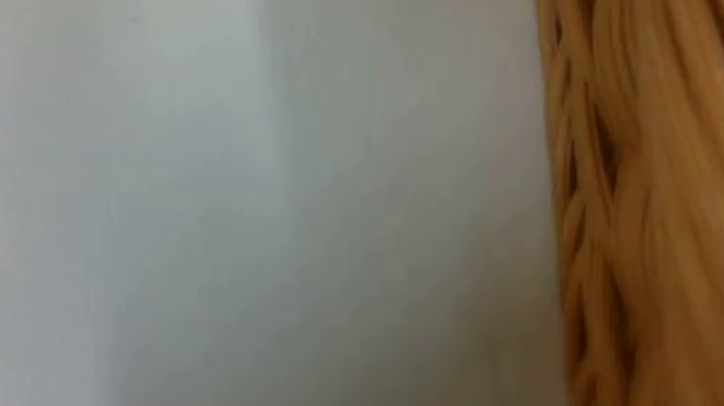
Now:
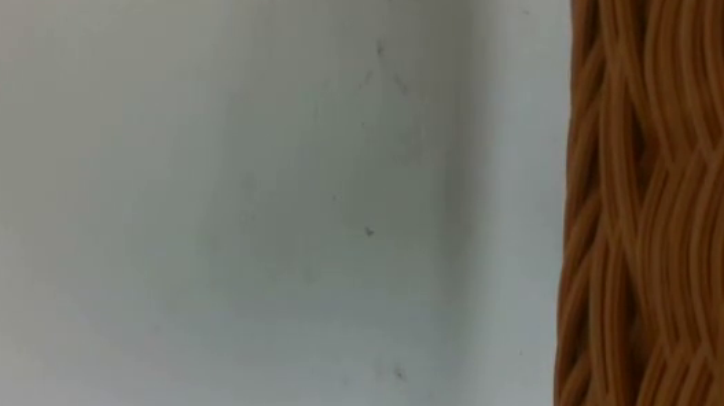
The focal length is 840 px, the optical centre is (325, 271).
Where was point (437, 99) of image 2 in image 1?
out of view
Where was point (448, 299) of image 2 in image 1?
out of view
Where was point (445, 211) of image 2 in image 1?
out of view
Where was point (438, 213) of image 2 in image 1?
out of view
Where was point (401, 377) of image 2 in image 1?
out of view
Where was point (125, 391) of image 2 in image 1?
out of view
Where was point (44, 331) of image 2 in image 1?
out of view
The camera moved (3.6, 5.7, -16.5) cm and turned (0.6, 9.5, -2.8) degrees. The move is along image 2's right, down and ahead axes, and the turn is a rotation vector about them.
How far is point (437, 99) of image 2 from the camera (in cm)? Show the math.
Match in image 1: out of view, so can't triangulate
Depth by eye ≈ 33.9 cm
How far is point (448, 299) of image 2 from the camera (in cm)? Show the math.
Match in image 1: out of view, so can't triangulate
Depth by eye ≈ 34.6 cm
